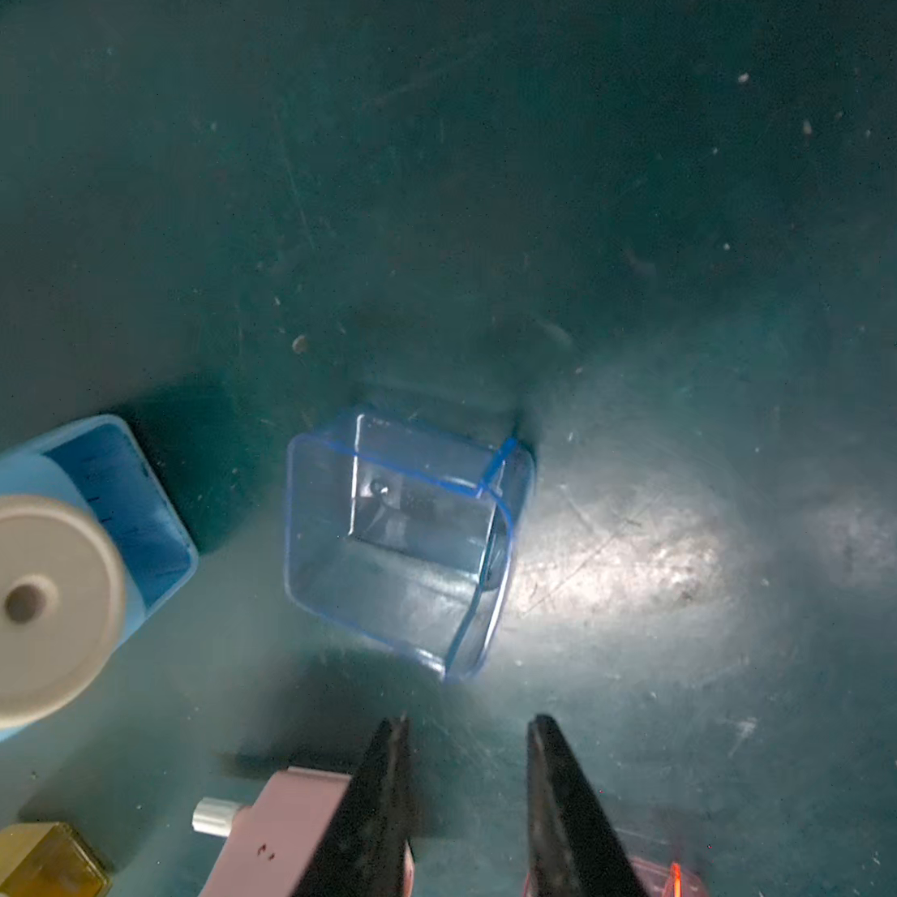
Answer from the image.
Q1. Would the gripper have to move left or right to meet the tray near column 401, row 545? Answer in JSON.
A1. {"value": "left"}

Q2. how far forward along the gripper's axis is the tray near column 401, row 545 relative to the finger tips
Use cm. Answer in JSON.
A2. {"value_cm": 7.8}

